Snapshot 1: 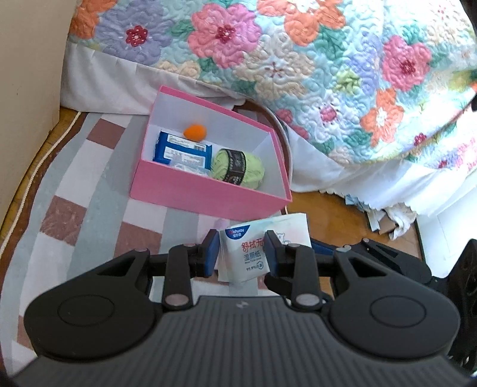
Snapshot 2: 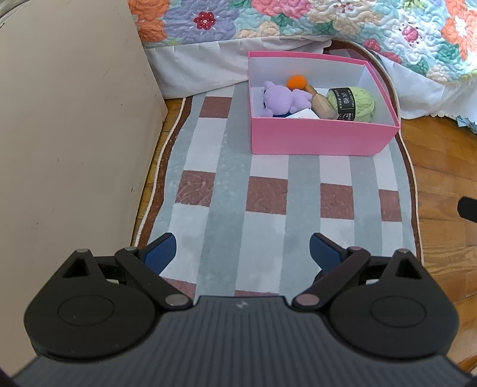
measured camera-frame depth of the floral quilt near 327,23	0.356 metres
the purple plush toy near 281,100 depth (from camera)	0.418 metres
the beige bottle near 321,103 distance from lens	0.404 metres
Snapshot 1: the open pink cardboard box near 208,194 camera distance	0.356 metres
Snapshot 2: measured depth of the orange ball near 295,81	0.448 metres
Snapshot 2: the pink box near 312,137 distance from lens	0.366 metres
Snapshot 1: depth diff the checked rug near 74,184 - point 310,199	-0.375 metres
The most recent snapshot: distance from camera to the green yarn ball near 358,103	0.390 metres
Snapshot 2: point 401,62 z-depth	0.348 metres
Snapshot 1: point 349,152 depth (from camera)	0.507 metres
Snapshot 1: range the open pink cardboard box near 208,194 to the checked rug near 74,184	0.230 metres
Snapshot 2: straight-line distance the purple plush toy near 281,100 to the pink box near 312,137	0.111 metres
